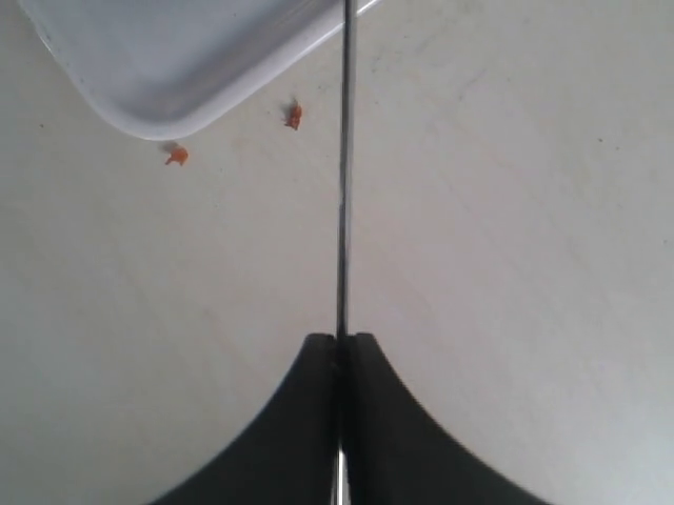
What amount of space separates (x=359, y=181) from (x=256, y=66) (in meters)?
0.053

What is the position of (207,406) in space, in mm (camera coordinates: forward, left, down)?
(223, 54, 75)

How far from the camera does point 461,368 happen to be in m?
0.202

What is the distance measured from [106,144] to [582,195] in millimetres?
174

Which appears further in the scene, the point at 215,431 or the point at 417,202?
the point at 215,431

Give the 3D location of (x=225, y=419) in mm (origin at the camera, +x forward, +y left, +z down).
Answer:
(223, 47, 80)

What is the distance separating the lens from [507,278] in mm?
190

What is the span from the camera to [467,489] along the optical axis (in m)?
0.063

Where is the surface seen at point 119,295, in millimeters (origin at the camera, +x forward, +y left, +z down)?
(215, 89, 26)

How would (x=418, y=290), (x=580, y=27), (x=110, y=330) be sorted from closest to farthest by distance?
(x=580, y=27)
(x=418, y=290)
(x=110, y=330)

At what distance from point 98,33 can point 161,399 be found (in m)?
0.149

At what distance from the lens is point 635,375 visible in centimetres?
19.3

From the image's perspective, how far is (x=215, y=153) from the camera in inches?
7.66

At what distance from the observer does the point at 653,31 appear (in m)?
0.164

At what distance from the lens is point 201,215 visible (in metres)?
0.202

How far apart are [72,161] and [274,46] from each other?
0.093m

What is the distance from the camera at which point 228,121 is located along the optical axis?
0.191 meters

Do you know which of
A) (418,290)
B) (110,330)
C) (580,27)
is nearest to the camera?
(580,27)

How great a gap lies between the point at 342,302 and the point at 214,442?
0.089 meters

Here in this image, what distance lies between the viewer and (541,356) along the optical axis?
0.196 m

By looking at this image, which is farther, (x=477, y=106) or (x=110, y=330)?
(x=110, y=330)

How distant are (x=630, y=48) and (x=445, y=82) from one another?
57mm

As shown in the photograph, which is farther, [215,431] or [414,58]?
[215,431]
